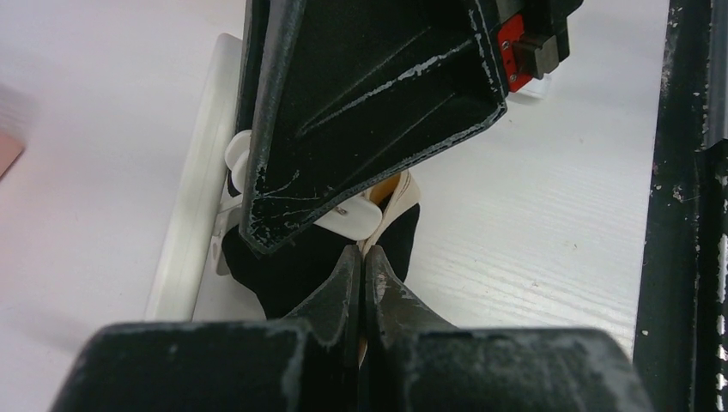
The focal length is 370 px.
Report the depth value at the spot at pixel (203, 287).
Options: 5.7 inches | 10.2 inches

10.2 inches

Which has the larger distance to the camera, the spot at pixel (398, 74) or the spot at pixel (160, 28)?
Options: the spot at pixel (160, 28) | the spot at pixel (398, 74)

the spot at pixel (160, 28)

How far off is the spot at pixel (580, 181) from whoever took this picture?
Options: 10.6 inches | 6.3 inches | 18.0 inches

10.6 inches

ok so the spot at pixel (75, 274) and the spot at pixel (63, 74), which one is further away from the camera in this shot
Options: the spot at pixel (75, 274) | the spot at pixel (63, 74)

the spot at pixel (63, 74)

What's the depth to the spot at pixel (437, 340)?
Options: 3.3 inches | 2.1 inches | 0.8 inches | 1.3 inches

1.3 inches

